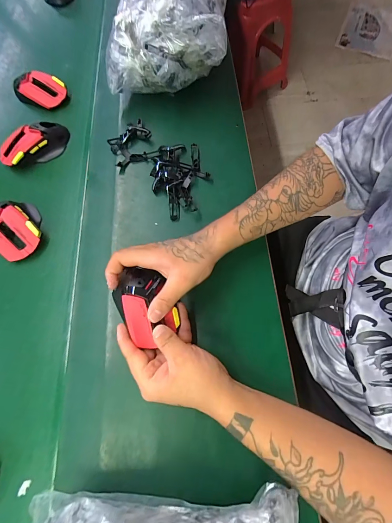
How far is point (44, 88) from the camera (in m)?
0.526
